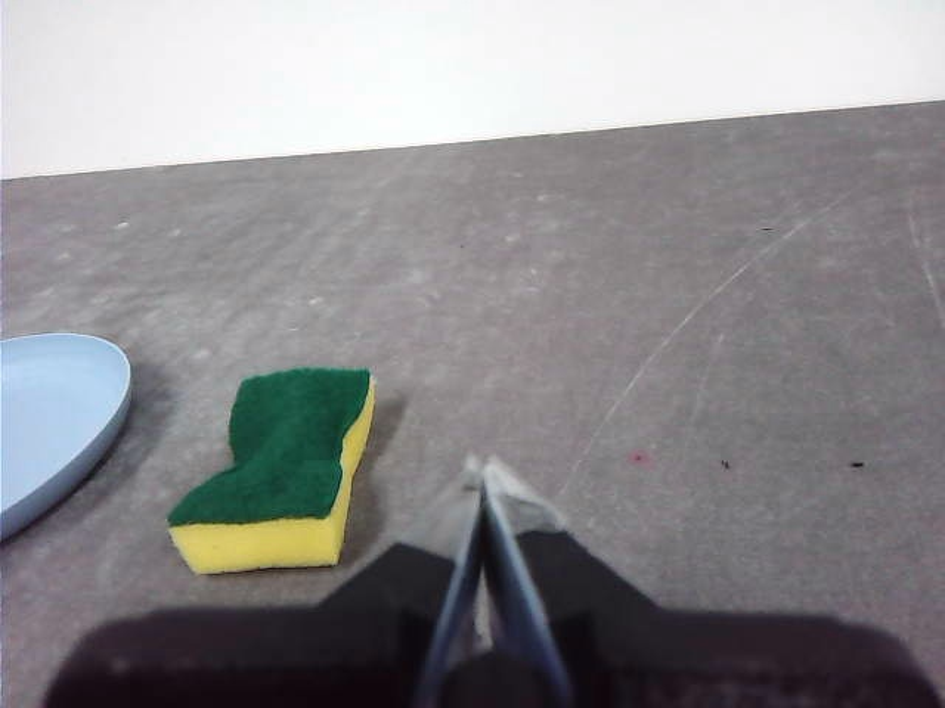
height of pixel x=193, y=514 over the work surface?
about 0.031 m

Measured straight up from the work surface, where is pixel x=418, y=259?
about 0.000 m

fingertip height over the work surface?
about 0.121 m

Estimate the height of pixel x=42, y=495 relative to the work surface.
about 0.021 m

